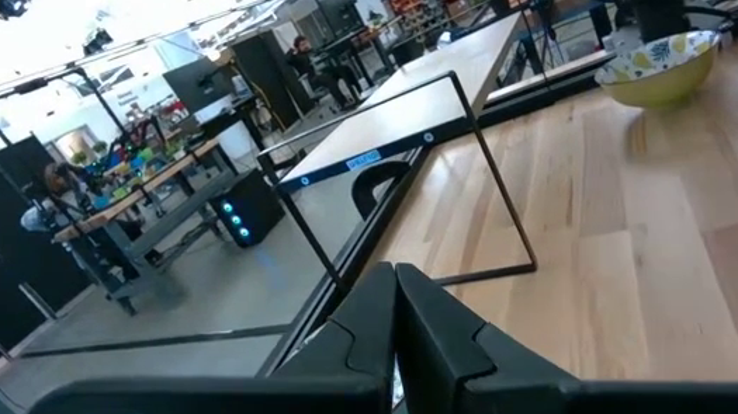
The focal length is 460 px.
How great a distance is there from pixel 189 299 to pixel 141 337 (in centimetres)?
34.4

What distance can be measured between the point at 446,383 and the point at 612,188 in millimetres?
428

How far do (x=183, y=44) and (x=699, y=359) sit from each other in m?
4.42

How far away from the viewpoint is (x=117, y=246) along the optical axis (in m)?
3.07

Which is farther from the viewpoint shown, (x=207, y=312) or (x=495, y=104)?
(x=207, y=312)

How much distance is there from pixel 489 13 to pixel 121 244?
272.1 cm

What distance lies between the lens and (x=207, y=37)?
13.380ft

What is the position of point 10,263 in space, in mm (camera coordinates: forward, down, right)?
(3179, 404, -2575)

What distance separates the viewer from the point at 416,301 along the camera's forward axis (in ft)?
0.28

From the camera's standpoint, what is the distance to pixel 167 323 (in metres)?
2.65

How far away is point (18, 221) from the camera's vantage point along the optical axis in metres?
3.24

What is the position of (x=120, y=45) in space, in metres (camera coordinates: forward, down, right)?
(3.723, -1.345, -2.069)

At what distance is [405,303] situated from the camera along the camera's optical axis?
0.09 meters

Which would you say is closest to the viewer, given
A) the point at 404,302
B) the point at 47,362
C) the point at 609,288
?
the point at 404,302

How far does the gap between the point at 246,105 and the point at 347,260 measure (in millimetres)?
3577

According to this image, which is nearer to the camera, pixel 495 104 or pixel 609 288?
pixel 609 288

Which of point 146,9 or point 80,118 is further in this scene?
point 146,9

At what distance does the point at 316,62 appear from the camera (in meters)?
3.91

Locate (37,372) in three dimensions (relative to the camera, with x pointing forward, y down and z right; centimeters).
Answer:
(287.7, 107.9, -215.7)

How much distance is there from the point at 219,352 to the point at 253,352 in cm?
23.2

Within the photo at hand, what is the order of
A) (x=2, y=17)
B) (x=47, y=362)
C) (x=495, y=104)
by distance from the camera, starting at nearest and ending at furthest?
(x=495, y=104)
(x=47, y=362)
(x=2, y=17)

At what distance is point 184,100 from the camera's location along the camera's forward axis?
353.0cm

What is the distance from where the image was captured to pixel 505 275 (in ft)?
1.30
